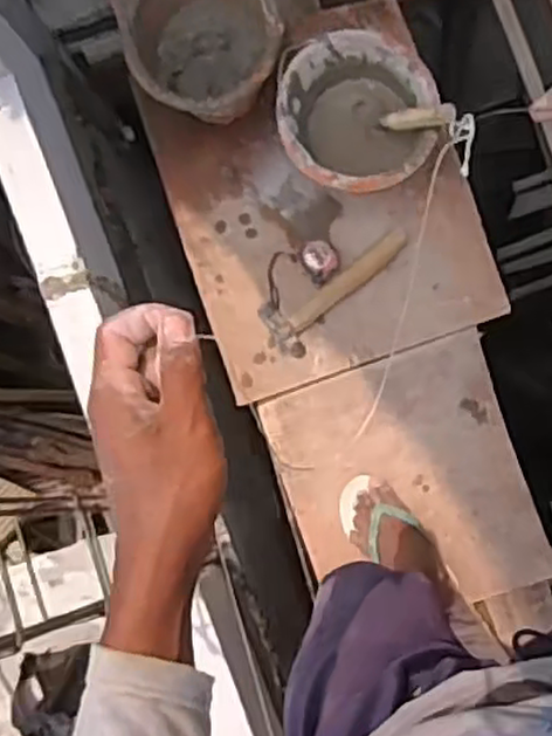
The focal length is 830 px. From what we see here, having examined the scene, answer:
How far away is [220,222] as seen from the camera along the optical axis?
1.543 m

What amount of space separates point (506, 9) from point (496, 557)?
131.8 centimetres

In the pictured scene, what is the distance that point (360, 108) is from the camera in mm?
1470

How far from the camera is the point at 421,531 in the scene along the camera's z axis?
134.1 cm

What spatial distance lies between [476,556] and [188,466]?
1.053 metres

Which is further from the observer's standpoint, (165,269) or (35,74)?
(165,269)

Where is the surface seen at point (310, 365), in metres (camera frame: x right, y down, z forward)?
(0.063, -0.002, 1.480)

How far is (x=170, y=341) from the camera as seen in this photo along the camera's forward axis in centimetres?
45.7

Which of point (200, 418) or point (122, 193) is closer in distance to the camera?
point (200, 418)

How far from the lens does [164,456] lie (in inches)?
17.21

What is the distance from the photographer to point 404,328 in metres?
1.451

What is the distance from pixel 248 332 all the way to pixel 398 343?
265 millimetres

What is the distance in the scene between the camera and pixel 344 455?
4.660ft

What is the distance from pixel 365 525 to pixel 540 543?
11.82 inches

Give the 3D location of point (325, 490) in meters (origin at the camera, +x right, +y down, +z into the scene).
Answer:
(0.086, 0.214, 1.422)

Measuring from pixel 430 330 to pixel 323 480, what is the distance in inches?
12.65

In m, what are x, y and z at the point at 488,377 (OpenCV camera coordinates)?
(0.368, 0.016, 1.412)

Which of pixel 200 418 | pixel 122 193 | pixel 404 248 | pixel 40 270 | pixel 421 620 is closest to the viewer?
pixel 200 418

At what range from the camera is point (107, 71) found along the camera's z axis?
183.4 centimetres

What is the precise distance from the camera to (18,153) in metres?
1.383

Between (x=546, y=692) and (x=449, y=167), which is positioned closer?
(x=546, y=692)

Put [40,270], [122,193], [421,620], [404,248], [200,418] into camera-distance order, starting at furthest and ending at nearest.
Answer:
[122,193] → [404,248] → [40,270] → [421,620] → [200,418]

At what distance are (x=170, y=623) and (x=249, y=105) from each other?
1217mm
